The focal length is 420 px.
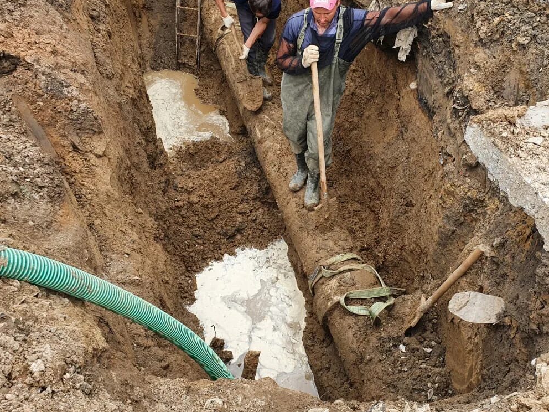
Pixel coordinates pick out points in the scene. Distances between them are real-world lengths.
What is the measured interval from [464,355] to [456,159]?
1409 millimetres

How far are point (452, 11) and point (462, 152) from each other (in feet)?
3.74

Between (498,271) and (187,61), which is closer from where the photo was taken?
(498,271)

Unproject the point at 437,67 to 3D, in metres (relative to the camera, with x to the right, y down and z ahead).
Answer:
(1.34, -1.13, 3.45)

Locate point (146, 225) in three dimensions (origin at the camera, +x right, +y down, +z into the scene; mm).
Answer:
(-1181, 180, 3973)

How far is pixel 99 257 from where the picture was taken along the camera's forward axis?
303 cm

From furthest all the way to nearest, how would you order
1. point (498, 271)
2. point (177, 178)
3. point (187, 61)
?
point (187, 61) → point (177, 178) → point (498, 271)

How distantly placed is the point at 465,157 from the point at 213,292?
265cm

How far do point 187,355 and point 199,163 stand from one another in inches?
108

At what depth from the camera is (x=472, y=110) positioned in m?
3.05

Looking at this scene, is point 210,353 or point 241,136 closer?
point 210,353

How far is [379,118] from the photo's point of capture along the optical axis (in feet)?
14.5

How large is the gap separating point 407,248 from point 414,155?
0.85 meters

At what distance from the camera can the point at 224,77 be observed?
5954 millimetres

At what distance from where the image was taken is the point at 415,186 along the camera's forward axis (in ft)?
12.3

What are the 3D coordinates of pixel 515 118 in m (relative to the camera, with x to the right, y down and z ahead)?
(1.30, -0.47, 2.25)

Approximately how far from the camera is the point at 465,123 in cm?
311

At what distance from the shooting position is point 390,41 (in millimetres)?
3901

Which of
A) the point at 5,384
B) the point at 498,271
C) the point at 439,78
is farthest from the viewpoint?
the point at 439,78

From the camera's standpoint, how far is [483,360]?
2444 mm

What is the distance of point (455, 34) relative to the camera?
3261mm

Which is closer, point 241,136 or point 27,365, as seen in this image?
point 27,365

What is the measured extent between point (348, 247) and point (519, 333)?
190 cm
